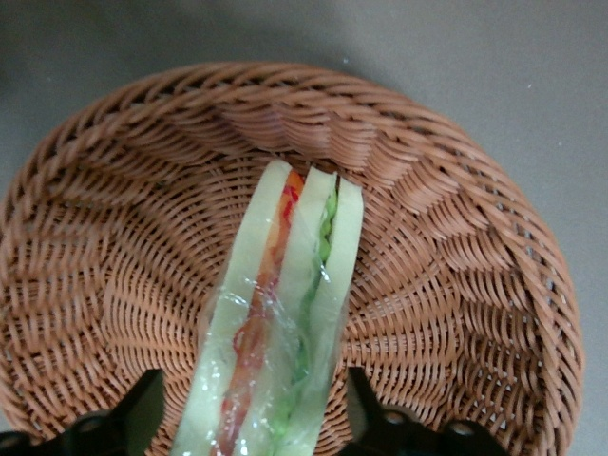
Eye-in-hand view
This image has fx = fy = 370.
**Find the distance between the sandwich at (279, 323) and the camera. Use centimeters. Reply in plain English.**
About 13.7 cm from the camera.

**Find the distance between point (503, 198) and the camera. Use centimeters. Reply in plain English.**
About 14.3 cm from the camera.

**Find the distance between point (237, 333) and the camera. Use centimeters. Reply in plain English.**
About 13.3 cm from the camera.

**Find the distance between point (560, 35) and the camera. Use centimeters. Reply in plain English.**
About 17.5 cm from the camera.

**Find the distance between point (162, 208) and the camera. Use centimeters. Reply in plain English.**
About 20.4 cm from the camera.

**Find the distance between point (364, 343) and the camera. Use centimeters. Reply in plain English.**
About 21.0 cm from the camera.

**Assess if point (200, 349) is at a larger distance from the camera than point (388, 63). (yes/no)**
No

